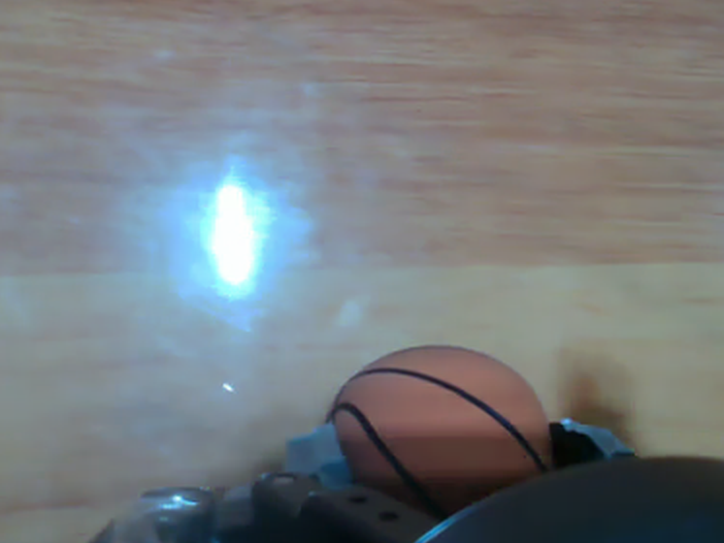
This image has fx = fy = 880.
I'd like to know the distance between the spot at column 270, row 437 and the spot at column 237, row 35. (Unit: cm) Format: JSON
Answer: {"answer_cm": 15.1}
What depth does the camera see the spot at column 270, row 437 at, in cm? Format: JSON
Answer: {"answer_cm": 32.1}
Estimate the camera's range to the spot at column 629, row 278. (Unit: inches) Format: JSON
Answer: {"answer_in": 13.5}
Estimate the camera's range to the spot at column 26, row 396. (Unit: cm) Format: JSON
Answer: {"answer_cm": 31.0}
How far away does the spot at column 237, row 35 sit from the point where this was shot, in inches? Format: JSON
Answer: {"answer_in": 12.9}
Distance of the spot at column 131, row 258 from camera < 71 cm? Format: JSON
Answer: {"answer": true}
